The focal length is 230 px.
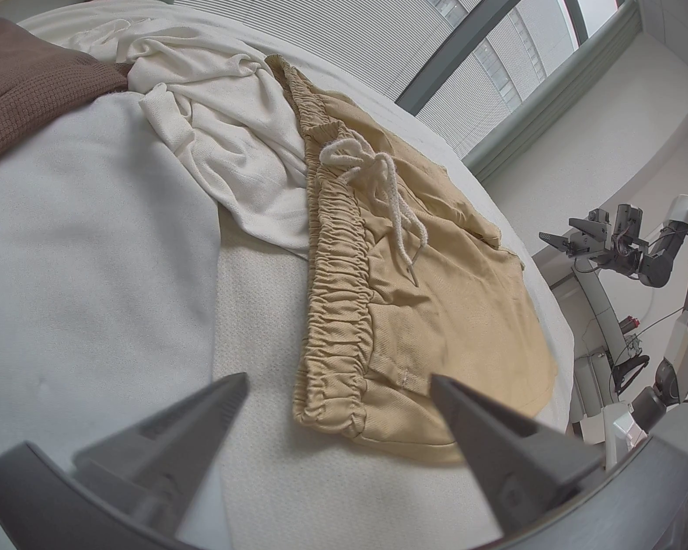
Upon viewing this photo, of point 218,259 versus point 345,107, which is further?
point 345,107

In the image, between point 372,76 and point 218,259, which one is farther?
point 372,76

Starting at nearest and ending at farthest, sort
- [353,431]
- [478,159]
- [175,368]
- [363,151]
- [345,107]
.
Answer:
[175,368], [353,431], [363,151], [345,107], [478,159]

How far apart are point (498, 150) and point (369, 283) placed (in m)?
2.000

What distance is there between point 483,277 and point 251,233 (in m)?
0.273

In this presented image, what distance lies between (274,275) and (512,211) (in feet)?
7.073

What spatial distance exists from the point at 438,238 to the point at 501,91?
1796 mm

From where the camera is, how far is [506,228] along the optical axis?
730 millimetres

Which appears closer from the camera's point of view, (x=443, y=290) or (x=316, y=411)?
(x=316, y=411)

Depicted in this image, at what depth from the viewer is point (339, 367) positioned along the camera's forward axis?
8.9 cm

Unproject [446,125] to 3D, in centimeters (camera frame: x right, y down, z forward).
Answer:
(71.5, -101.6, 129.1)

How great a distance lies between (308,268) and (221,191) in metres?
0.060

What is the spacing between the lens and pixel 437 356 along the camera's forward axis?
0.403 feet

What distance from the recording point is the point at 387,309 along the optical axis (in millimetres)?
114

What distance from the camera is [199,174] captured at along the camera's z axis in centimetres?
8.5

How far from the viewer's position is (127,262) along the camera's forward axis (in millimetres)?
60

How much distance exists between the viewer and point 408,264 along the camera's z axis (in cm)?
14.7

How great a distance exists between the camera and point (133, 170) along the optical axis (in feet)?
0.216

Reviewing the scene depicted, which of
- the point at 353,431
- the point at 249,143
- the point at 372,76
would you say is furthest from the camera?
the point at 372,76

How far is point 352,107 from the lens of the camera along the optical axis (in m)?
0.188

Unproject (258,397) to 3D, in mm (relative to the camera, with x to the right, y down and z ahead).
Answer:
(-32, 48, 78)

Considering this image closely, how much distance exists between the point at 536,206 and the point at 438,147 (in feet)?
4.463

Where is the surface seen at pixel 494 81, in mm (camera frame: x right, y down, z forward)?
(1008, -1249, 1019)
